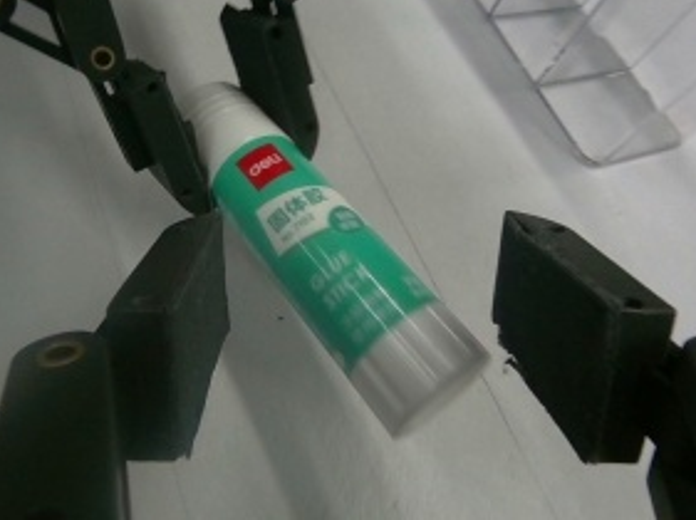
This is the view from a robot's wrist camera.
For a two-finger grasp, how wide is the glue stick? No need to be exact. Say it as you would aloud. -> twenty-three millimetres
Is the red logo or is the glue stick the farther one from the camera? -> the red logo
